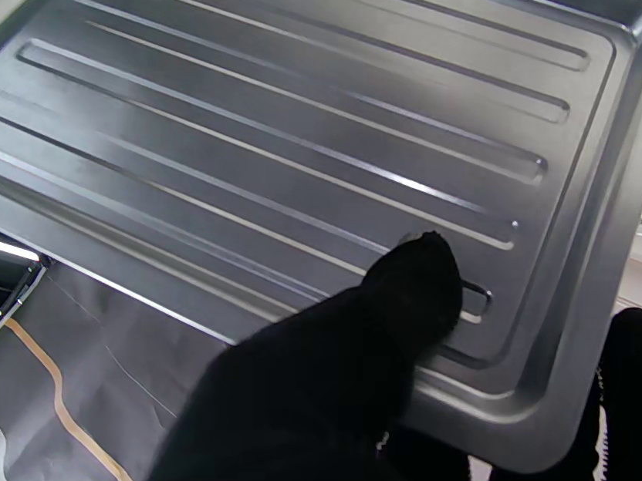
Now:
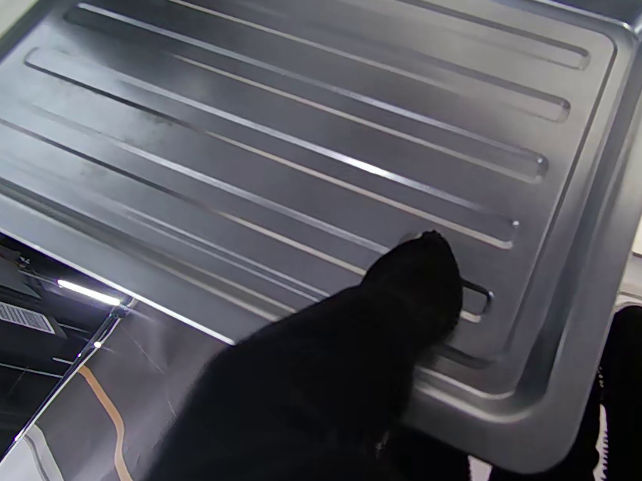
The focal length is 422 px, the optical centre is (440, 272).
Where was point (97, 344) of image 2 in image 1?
[20, 299]
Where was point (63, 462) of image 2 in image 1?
out of view
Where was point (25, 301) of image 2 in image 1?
out of view
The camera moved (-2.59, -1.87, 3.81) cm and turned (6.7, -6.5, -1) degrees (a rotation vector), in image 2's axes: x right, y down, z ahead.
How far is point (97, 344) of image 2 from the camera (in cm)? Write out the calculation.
Match in image 1: (20, 299)
Lens distortion: too large to triangulate
Depth ≈ 99.3 cm
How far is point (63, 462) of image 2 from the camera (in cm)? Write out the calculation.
Match in image 1: out of view, so can't triangulate
Depth ≈ 85.3 cm
